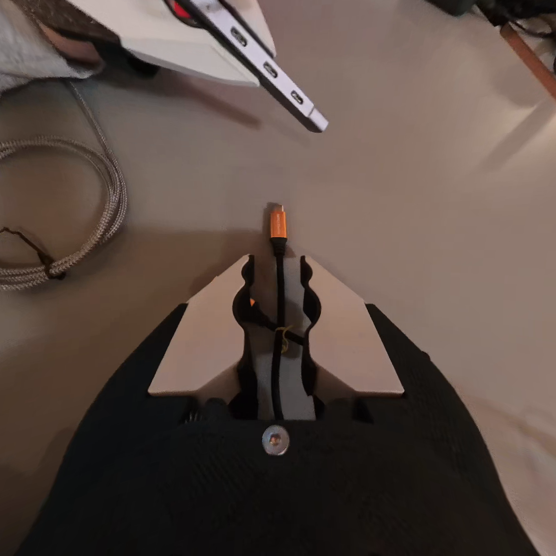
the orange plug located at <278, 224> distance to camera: 16.0 cm
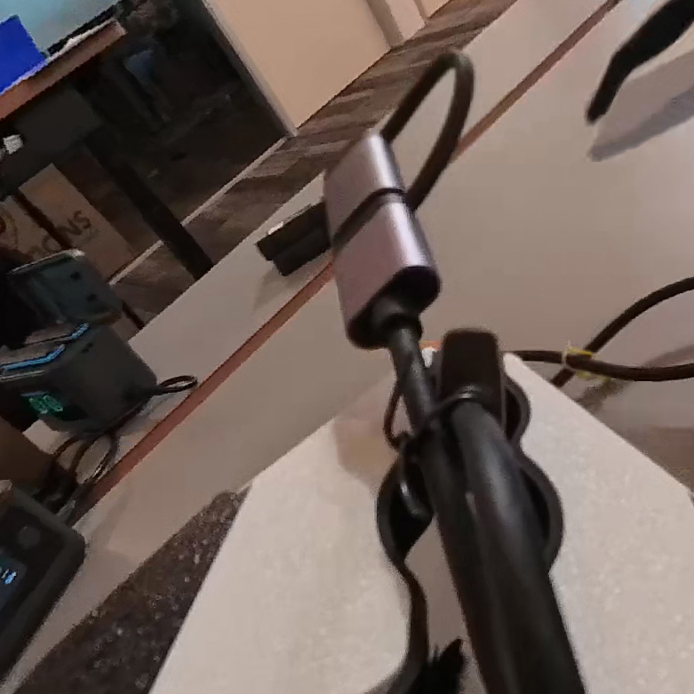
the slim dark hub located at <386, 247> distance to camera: 11.1 cm
